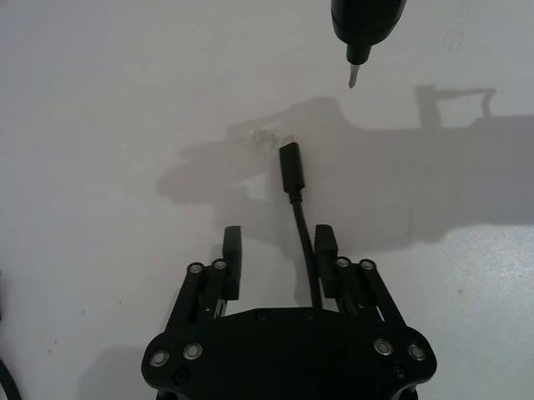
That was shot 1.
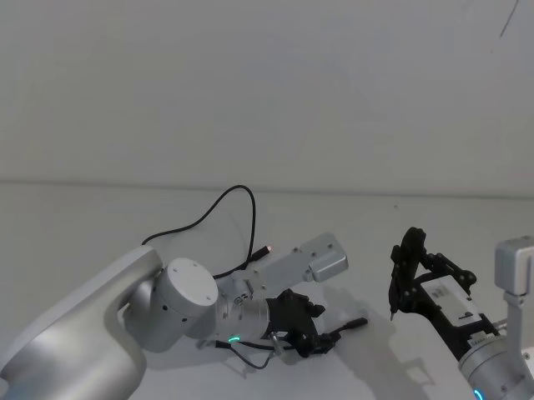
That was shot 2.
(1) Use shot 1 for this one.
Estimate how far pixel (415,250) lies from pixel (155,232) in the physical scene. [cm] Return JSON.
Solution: {"answer_cm": 14.2}
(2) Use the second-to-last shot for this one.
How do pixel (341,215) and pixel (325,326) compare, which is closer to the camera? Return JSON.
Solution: {"answer": "pixel (325,326)"}
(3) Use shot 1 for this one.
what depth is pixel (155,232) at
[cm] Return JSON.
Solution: {"answer_cm": 19.2}
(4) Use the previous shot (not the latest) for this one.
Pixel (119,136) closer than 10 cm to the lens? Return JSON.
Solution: {"answer": false}
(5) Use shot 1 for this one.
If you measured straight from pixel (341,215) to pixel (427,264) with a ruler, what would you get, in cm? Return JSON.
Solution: {"answer_cm": 4.9}
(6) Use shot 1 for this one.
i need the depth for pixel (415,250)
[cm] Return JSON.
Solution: {"answer_cm": 16.4}
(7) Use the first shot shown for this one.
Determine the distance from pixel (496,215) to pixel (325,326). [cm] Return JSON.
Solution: {"answer_cm": 11.7}
